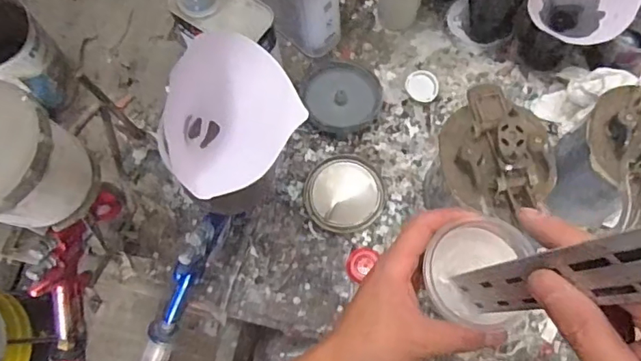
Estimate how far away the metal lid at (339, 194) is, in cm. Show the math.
Edge pixels: (303, 194), (386, 194)
Real size ≈ 10.3 cm
Size in pixels = 386 - 303 = 83 px
Focal length ≈ 520 px
Depth = focal length · real size / size in pixels = 520 · 10.3 / 83 = 64.5 cm
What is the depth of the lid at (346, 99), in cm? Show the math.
Edge pixels: (301, 97), (382, 97)
Real size ≈ 10.6 cm
Size in pixels = 382 - 301 = 81 px
Depth = focal length · real size / size in pixels = 520 · 10.6 / 81 = 68.0 cm
